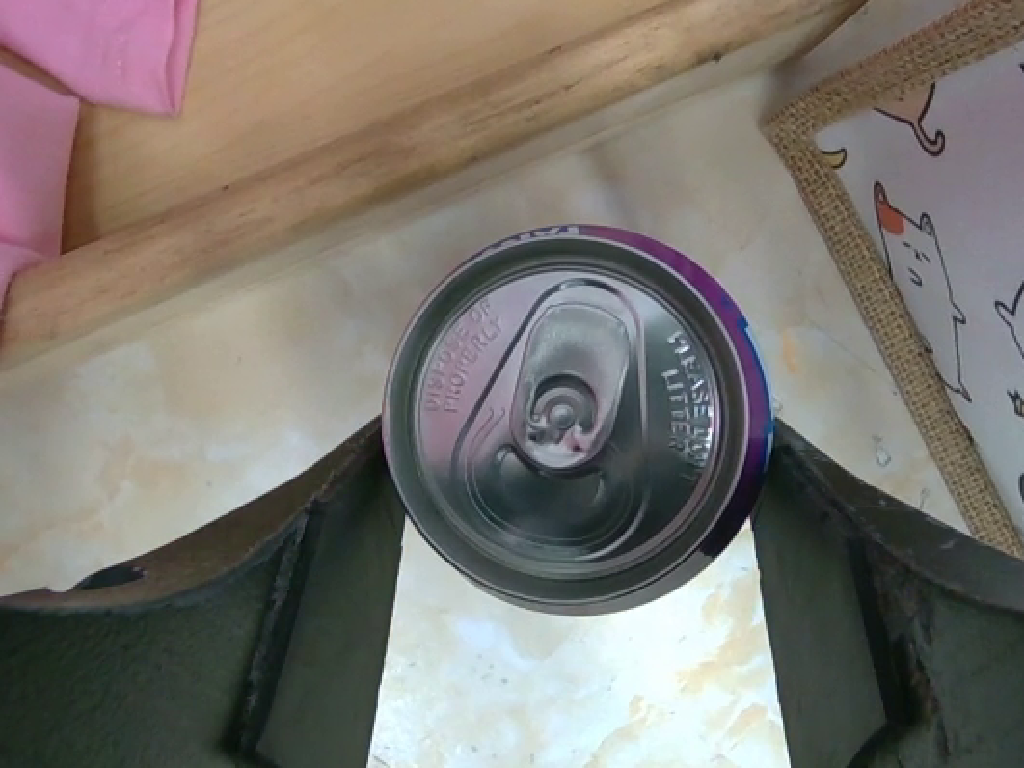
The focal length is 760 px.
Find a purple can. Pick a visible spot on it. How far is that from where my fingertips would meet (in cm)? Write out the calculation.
Where the fingertips would meet: at (581, 438), depth ≈ 14.9 cm
Purple can: at (577, 411), depth ≈ 11.9 cm
Forward = object depth - fingertip depth = 11.9 - 14.9 = -3.0 cm
Right of the fingertips ≈ -0.1 cm
Down from the fingertips ≈ -0.8 cm
Distance = sqrt(forward^2 + right^2 + down^2) = sqrt((-3.0)^2 + (-0.1)^2 + (-0.8)^2) = 3.1 cm
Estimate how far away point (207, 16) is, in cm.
20.9
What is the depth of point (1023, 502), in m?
0.208
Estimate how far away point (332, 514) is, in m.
0.098
